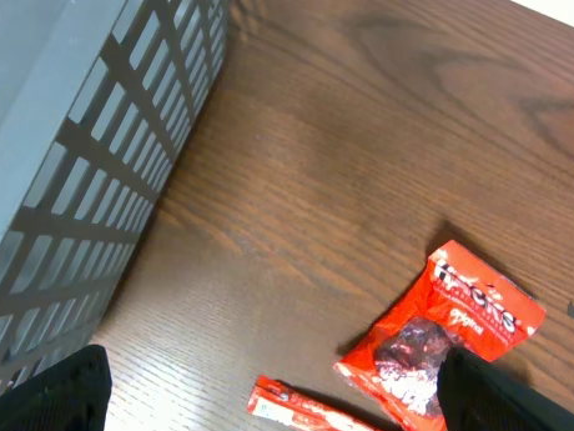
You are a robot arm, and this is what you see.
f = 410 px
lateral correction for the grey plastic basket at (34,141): Left 69 mm
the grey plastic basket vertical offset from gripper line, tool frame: Up 42 mm
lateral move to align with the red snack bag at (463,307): Right 166 mm
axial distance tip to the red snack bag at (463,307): 211 mm
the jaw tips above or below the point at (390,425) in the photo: Above
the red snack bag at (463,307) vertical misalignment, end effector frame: Down 145 mm
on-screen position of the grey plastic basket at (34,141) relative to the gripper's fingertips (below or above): Above
